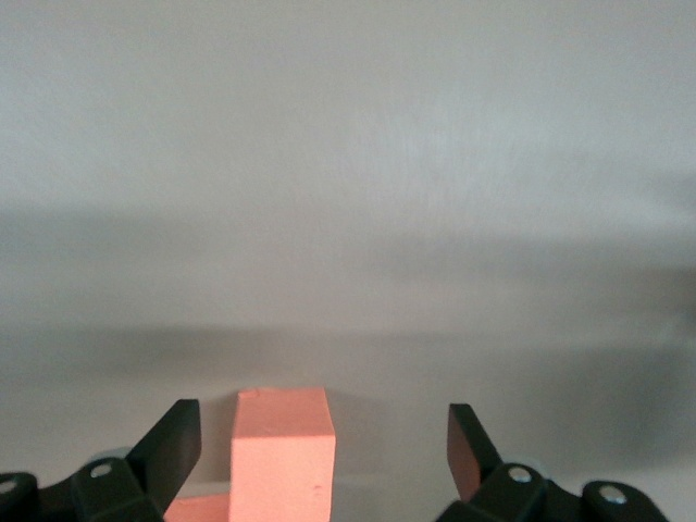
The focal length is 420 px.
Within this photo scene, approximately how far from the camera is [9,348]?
26.0 cm

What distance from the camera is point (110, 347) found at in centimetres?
27.2

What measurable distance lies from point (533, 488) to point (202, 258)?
9.07 inches

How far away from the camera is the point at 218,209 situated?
27.0 cm

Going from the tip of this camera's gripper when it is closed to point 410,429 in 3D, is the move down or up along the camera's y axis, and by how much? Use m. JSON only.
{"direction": "down", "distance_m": 0.064}

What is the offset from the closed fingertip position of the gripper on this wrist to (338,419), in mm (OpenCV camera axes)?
(1, 51, 147)

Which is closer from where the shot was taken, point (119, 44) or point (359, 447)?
point (119, 44)

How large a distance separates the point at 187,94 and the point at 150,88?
0.021 m

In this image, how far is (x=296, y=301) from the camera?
0.290m

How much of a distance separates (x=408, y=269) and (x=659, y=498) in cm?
33.2

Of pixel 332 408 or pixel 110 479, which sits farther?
pixel 332 408

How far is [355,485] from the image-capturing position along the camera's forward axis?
0.323 metres

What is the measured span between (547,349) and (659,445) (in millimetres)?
157

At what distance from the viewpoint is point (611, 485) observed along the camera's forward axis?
0.322 ft

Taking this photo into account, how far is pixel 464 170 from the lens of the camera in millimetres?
296

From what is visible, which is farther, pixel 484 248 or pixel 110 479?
pixel 484 248

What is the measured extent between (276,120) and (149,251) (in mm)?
116

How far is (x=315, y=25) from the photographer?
0.262 m

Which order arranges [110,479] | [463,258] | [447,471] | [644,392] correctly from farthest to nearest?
1. [644,392]
2. [447,471]
3. [463,258]
4. [110,479]

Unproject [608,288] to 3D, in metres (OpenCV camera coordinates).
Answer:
(0.206, 0.019, 0.335)

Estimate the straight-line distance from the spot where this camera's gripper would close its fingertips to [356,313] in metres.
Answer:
0.139

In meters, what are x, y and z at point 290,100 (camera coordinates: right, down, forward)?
(-0.038, -0.105, 0.267)

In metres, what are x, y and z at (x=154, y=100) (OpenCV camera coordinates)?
(-0.118, -0.099, 0.252)

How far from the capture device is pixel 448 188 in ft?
0.972

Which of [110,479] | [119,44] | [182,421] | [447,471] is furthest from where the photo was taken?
[447,471]

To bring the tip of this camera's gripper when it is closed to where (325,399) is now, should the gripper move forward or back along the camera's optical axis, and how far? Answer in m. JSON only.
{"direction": "forward", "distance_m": 0.127}

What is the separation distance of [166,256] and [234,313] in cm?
5.7
